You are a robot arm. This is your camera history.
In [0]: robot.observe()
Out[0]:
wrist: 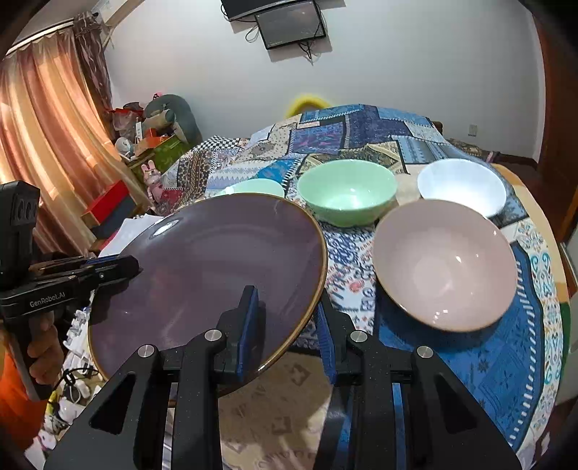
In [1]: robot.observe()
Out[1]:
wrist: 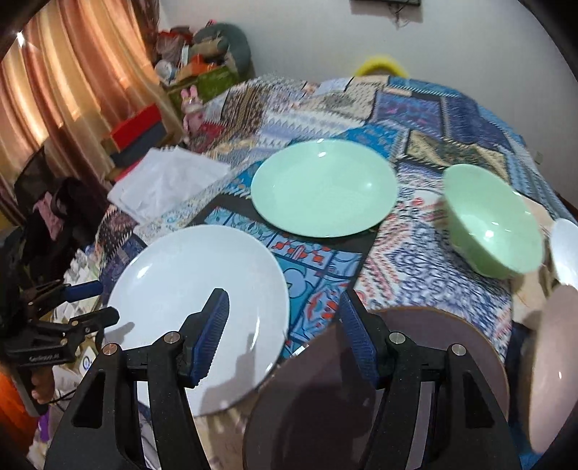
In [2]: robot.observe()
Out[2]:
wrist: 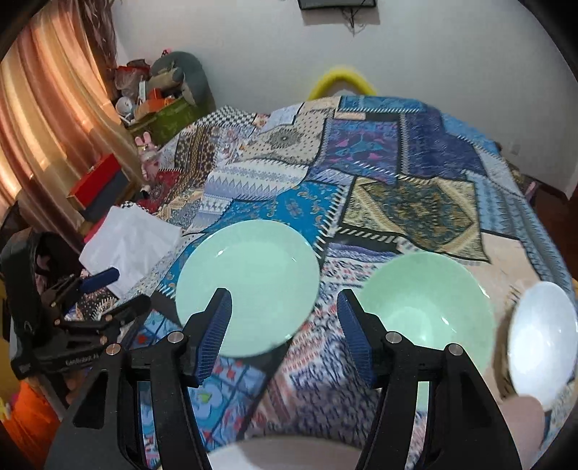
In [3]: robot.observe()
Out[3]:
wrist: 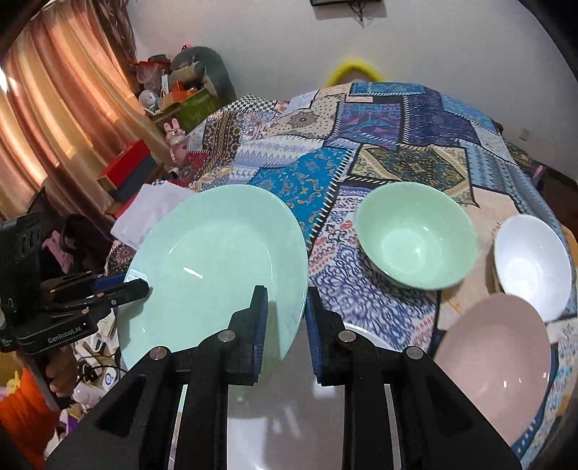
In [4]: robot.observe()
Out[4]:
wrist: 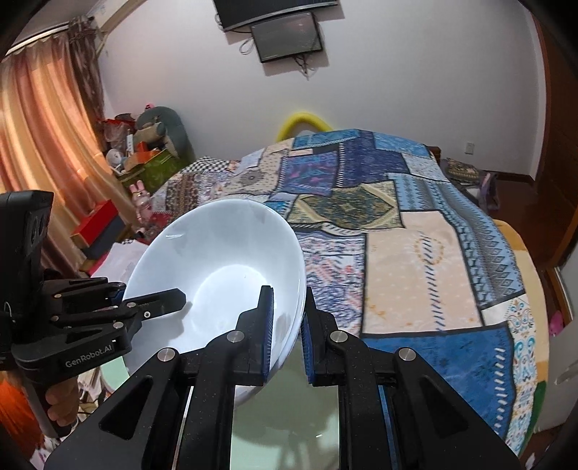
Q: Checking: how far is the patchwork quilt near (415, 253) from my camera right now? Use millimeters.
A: Approximately 305 mm.
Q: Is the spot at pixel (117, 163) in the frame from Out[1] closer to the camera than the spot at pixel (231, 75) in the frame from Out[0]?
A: Yes.
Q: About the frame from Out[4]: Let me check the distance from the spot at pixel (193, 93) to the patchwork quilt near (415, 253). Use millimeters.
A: Approximately 1732 mm.
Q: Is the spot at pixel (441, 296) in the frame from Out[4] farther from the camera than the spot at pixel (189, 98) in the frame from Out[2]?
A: No.
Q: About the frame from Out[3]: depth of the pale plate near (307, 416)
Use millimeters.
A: Approximately 160 mm.
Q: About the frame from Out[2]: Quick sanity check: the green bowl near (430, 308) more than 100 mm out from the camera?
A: Yes.
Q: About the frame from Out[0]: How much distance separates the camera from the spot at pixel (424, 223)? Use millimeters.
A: Approximately 217 mm.
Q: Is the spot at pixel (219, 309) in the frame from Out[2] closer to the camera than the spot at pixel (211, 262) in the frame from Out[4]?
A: Yes.
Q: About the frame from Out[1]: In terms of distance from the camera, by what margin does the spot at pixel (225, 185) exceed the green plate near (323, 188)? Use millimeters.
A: Approximately 69 mm.
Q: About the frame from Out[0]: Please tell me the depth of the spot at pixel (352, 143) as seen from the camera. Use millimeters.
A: Approximately 580 mm.
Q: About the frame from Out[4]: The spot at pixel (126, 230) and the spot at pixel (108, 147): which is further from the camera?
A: The spot at pixel (108, 147).
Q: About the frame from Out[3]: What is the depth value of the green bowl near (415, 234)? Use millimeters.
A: Approximately 250 mm.
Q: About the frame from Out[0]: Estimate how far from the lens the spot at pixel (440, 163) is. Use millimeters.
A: Approximately 283 mm.
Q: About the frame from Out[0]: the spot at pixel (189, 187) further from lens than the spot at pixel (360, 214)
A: Yes.
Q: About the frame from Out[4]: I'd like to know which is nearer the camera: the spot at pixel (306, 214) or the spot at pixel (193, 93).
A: The spot at pixel (306, 214).
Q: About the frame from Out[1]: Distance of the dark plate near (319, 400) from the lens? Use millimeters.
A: Approximately 112 mm.
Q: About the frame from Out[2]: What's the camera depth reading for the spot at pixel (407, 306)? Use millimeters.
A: Approximately 200 mm.
